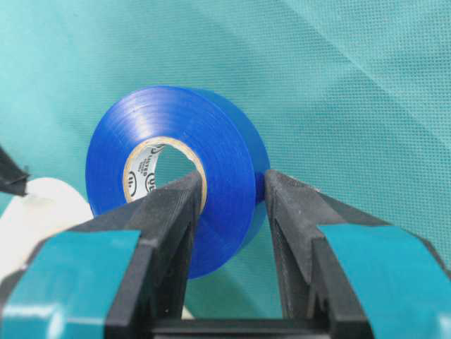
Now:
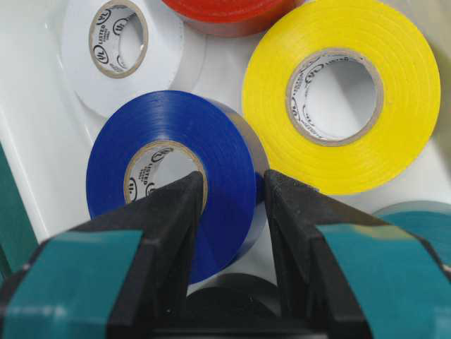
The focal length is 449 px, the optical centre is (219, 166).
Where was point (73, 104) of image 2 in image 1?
out of view
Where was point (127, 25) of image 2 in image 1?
out of view
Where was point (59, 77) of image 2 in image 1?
out of view
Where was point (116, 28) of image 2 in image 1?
out of view
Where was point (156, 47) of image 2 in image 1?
out of view
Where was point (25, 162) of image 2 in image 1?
out of view
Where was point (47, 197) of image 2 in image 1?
out of view
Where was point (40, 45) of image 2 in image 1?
out of view
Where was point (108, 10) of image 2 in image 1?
out of view
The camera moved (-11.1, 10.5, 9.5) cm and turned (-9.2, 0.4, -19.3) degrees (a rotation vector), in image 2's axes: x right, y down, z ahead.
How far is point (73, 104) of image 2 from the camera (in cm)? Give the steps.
Same point in image 1: out of view, so can't triangulate
Depth ≈ 24.6 cm
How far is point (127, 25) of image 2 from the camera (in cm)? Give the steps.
Same point in image 1: out of view, so can't triangulate
Depth ≈ 22.1 cm
